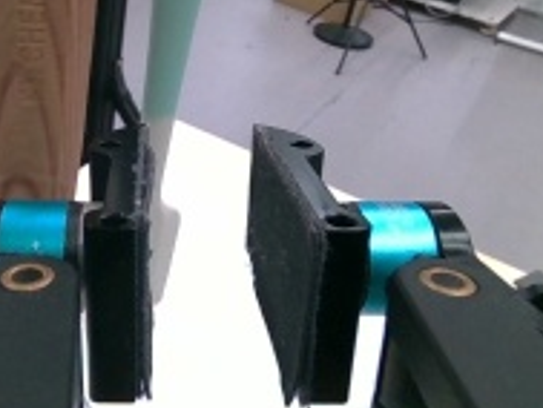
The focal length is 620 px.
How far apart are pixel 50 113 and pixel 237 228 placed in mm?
525

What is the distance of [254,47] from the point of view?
2.635 meters

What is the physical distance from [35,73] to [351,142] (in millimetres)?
2067

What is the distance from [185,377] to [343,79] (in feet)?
7.218

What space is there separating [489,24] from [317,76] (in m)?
1.305

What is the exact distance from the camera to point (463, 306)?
72 millimetres

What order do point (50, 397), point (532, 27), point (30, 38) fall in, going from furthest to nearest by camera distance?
point (532, 27) → point (30, 38) → point (50, 397)

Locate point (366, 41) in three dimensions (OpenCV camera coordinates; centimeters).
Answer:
(41.5, -73.5, 289.3)

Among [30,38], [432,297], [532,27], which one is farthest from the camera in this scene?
[532,27]

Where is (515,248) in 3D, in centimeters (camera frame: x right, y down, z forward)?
(63.9, 11.3, 186.2)

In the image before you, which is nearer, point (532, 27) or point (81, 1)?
point (81, 1)

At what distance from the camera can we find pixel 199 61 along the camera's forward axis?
2420 mm

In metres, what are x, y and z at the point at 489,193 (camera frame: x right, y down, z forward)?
(0.645, -0.038, 2.072)

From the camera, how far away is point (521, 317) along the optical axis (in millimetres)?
72

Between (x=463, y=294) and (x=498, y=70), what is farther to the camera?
(x=498, y=70)

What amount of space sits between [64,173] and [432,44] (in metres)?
3.184

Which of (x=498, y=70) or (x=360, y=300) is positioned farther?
(x=498, y=70)

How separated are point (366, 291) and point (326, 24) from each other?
119.31 inches

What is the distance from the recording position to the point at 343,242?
82 millimetres

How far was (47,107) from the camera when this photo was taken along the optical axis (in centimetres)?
11.1

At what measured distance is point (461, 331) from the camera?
0.068 m

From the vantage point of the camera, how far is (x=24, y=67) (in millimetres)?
105

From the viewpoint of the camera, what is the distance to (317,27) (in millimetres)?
2949
